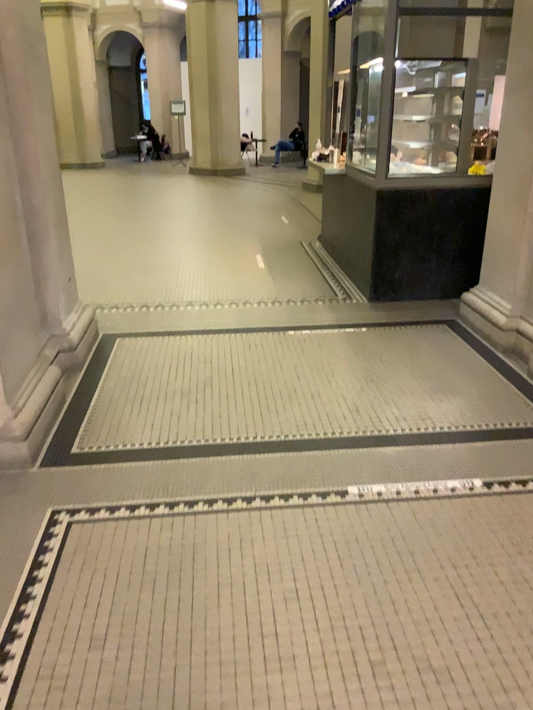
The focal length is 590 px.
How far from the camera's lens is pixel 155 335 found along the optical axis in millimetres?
4266

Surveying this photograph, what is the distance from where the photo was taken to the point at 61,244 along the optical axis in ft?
12.5

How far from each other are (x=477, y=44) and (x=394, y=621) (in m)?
4.27

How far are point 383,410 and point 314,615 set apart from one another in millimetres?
1489

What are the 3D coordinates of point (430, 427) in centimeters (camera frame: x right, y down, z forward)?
(84, 41, 302)

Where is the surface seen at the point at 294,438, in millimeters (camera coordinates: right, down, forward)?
(144, 454, 2945)

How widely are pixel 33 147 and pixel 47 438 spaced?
1.55m

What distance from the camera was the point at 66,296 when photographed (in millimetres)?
3877

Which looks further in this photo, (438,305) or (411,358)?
(438,305)

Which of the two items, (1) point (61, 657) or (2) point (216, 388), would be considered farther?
(2) point (216, 388)

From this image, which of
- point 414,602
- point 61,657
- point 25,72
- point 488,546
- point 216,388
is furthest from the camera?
point 216,388

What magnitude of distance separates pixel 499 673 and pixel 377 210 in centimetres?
373

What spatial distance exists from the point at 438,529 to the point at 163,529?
107 cm

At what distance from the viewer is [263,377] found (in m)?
3.63

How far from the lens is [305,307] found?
4.74 meters

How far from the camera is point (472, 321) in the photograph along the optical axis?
445 cm

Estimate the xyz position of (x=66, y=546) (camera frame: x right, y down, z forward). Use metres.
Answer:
(-0.74, 0.75, 2.21)

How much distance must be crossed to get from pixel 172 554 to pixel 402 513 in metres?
0.93

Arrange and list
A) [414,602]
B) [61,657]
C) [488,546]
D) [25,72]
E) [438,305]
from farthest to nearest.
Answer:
[438,305], [25,72], [488,546], [414,602], [61,657]

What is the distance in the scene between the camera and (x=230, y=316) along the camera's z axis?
4.62 m

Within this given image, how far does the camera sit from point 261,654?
1769 millimetres

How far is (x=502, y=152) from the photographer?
3934 millimetres

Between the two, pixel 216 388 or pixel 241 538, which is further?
pixel 216 388
